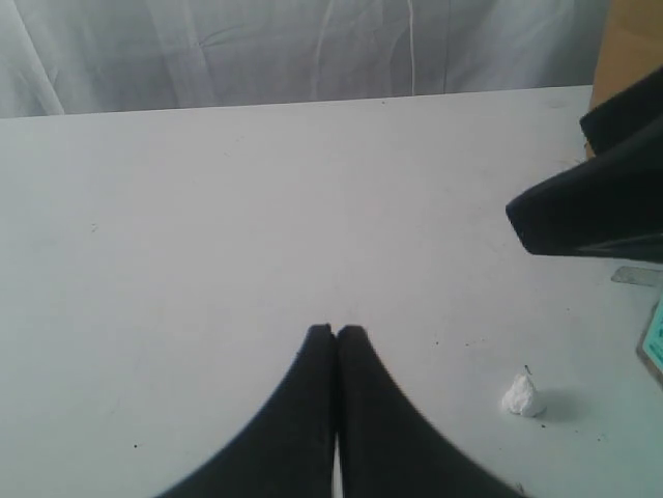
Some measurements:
Input: For this image, determine the depth of the spot at pixel (x=420, y=451). [inches]
Output: 2.7
Input: What distance separates the spot at pixel (x=580, y=65) from the camera (inches)?
Output: 30.1
Input: Of the two, the spot at pixel (x=554, y=381) and the spot at pixel (x=103, y=160), which is closest to the camera?
Output: spot at pixel (x=554, y=381)
